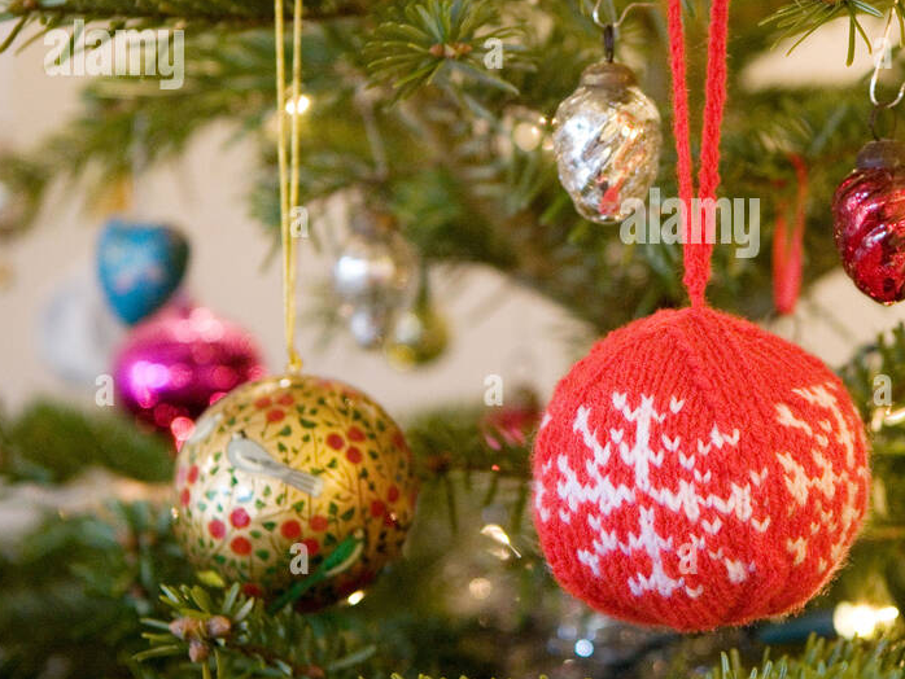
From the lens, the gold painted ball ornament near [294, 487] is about 446 mm away.
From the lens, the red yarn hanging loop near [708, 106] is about 415 mm away.
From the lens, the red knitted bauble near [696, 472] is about 390 mm away.
